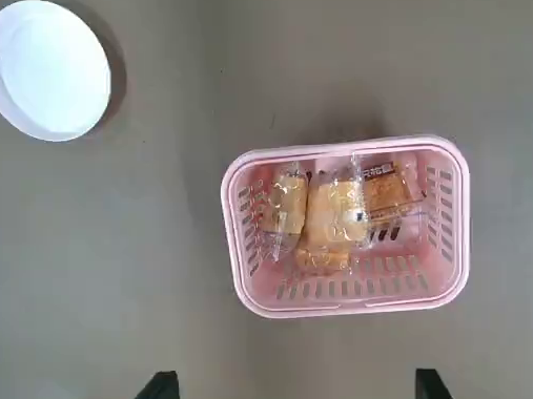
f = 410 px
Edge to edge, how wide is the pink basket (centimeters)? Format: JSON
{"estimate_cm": 26.5}

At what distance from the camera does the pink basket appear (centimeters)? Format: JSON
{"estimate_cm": 54.3}

